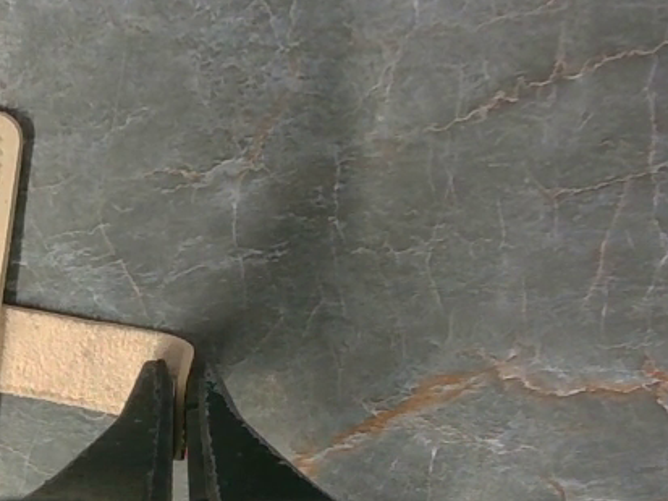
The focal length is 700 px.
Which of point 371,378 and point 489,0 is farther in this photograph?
point 371,378

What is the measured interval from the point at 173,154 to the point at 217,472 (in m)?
0.07

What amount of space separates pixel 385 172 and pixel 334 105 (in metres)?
0.02

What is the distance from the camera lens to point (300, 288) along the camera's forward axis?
5.79 inches

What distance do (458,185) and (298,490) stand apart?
0.08 m

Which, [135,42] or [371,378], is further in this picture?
[371,378]

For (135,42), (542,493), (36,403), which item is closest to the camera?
(135,42)

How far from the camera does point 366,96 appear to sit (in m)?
0.14

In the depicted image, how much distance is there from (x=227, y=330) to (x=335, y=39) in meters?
0.06

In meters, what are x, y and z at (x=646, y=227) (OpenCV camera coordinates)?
(0.060, -0.004, 0.152)

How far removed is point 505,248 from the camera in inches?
5.90

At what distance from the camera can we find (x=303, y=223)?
0.467 ft

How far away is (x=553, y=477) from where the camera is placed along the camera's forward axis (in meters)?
0.17

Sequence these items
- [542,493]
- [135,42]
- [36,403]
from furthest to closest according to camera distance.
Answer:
[542,493]
[36,403]
[135,42]

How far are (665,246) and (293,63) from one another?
0.08 metres

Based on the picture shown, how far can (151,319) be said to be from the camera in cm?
14.5

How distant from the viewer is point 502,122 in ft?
0.46

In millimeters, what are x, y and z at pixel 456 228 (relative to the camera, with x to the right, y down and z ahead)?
(23, -4, 147)

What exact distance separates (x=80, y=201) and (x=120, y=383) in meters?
0.04

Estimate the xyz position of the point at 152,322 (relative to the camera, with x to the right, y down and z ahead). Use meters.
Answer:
(-0.039, 0.015, 0.145)

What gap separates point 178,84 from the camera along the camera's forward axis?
0.13 metres

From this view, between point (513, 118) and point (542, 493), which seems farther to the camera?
point (542, 493)

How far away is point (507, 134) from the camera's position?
0.14 m
